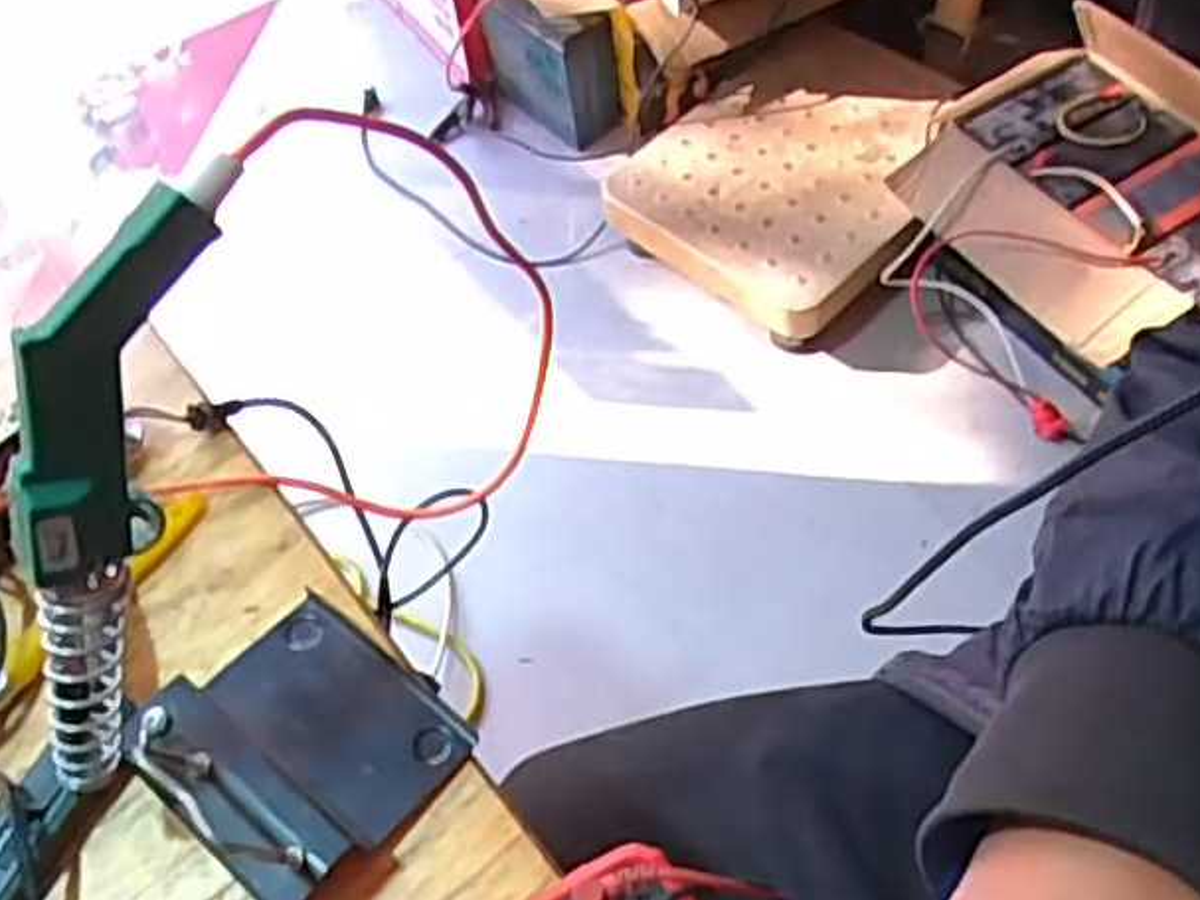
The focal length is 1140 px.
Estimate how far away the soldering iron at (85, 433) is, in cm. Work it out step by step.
Opposite edges: (221, 156), (89, 791)
Actual size parallel to the image plane ≈ 21.4 cm
Size in pixels = √((221 − 89)² + (791 − 156)²) = 649 px
Depth = focal length × actual size ÷ size in pixels = 1140 × 21.4 ÷ 649 = 37.6 cm
